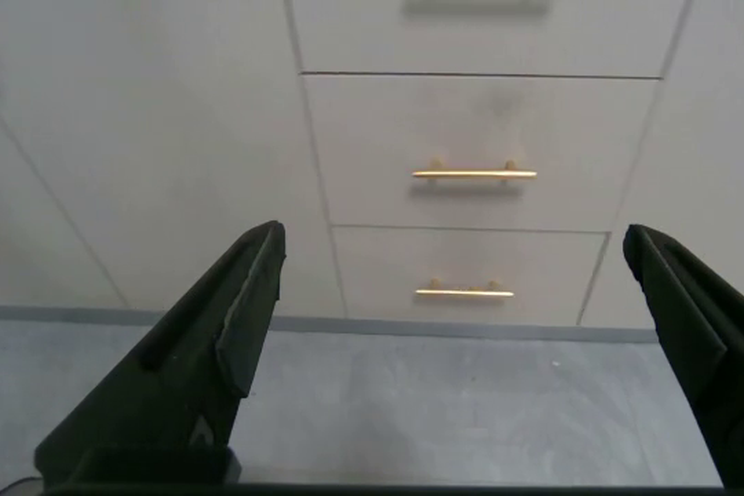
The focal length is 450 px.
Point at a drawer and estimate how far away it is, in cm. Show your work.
Position in the image: (539, 263)
Edge pixels: (342, 272), (589, 280)
Apparent span = √((589 − 342)² + (280 − 272)²) = 247 px
Real span ≈ 38.4 cm
Distance from the camera = focal length × real span ÷ apparent span = 450 × 38.4 ÷ 247 = 70.0 cm
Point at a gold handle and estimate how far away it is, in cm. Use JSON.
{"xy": [437, 172], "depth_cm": 57.1}
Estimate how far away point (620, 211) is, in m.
0.611
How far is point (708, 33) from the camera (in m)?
0.461
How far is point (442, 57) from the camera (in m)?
0.486
